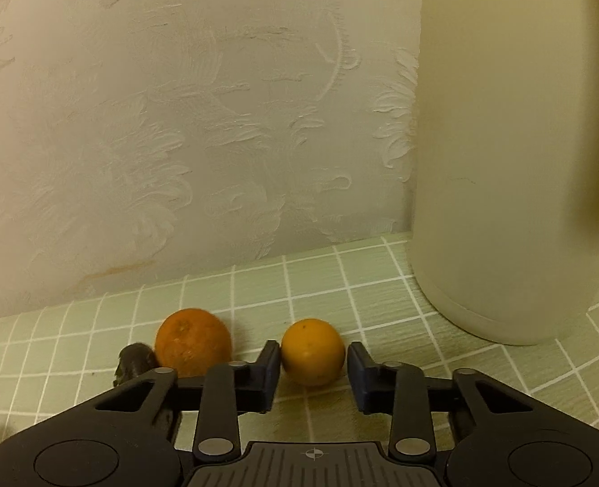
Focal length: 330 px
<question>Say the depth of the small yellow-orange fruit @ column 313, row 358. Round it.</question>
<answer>15cm</answer>
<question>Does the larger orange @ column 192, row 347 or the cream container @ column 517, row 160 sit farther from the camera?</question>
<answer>the larger orange</answer>
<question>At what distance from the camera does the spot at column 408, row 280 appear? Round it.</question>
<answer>21cm</answer>
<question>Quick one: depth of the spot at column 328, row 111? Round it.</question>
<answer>21cm</answer>
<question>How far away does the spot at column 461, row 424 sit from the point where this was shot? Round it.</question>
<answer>7cm</answer>
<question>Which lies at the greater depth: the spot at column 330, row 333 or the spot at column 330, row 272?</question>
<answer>the spot at column 330, row 272</answer>
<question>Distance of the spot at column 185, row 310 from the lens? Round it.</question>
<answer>17cm</answer>
